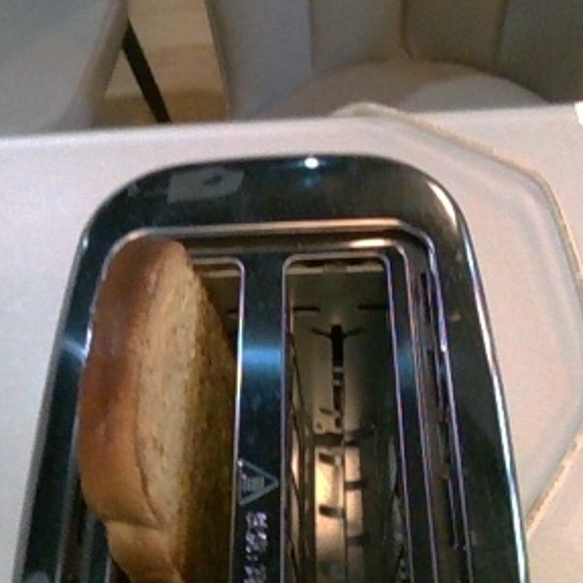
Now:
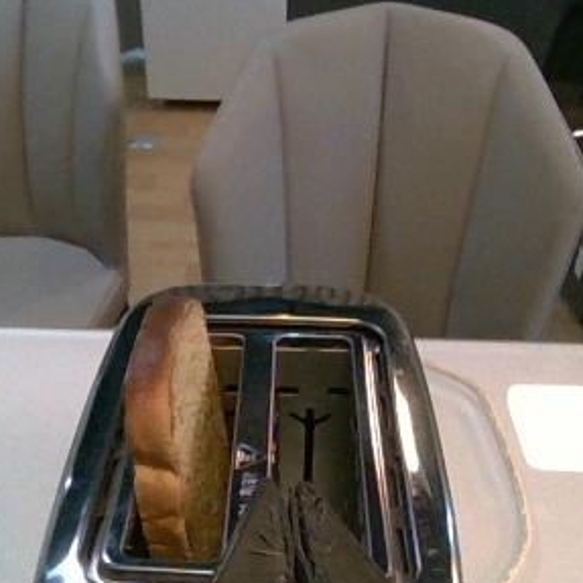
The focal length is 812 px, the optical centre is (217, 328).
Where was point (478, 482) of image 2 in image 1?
[542, 310]
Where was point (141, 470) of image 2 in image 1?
[114, 528]
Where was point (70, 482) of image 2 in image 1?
[31, 535]
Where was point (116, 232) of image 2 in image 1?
out of view
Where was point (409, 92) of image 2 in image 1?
out of view
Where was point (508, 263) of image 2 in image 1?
out of view
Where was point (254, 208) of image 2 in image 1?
out of view
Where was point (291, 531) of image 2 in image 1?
on the gripper
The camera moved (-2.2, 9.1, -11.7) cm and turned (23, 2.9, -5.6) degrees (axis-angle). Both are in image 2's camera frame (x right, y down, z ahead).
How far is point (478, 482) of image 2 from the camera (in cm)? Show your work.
Same point in image 1: (542, 310)
Lens distortion: small
Without the rotation = (542, 310) rotated by (-23, -2.9, 5.6) degrees = (503, 681)
Parallax in y = 681 − 482 = 199 px
Pixels from centre = 681 − 328 = 353 px
Depth = (focal length × move down − pixels from centre × move ahead) / parallax = (812 × 9.1 − 353 × (-11.7)) / 199 = (7389.2 − (-4130.1)) / 199 = 11519.3 / 199 = 57.9 cm
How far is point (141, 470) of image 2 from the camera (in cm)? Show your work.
Same point in image 1: (114, 528)
Lens distortion: small
Without the rotation = (114, 528) rotated by (-23, -2.9, 5.6) degrees = (3, 923)
Parallax in y = 923 − 470 = 453 px
Pixels from centre = 923 − 328 = 595 px
Depth = (focal length × move down − pixels from centre × move ahead) / parallax = (812 × 9.1 − 595 × (-11.7)) / 453 = (7389.2 − (-6961.5)) / 453 = 14350.7 / 453 = 31.7 cm
